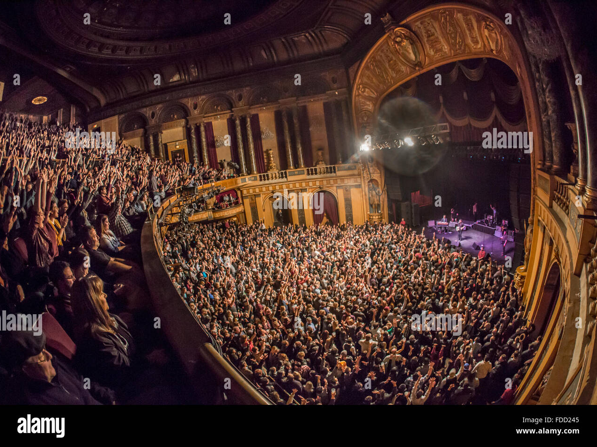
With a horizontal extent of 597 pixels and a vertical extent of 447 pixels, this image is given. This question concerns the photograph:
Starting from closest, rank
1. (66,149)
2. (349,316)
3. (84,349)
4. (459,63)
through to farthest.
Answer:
(84,349), (349,316), (66,149), (459,63)

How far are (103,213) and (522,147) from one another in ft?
41.3

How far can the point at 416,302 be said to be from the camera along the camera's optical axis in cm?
935

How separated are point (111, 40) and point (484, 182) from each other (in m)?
18.4

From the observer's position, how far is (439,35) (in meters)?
13.1

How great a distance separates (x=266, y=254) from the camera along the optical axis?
12976 millimetres

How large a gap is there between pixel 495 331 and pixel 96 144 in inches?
646

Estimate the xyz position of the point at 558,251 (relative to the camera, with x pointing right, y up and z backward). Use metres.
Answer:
(5.52, -0.59, -7.72)

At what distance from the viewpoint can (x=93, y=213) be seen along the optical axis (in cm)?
845

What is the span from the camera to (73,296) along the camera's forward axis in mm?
6665

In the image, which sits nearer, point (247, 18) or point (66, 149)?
point (66, 149)

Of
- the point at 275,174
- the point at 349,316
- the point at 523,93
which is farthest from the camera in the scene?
the point at 275,174

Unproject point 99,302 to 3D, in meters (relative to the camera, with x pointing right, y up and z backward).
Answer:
(-3.67, -1.46, -6.70)

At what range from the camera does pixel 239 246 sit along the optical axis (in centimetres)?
1334

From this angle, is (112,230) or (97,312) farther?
(112,230)

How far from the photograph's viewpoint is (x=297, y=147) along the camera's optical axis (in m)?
21.0

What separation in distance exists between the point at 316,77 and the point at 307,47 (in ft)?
5.27

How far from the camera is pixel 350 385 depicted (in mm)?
6594

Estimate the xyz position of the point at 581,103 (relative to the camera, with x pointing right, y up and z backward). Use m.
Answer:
(4.72, 2.01, -6.07)

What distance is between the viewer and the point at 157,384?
6.22 metres

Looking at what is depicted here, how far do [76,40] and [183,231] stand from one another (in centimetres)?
960

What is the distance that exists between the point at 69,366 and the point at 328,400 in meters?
4.45

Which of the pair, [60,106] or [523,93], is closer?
[523,93]
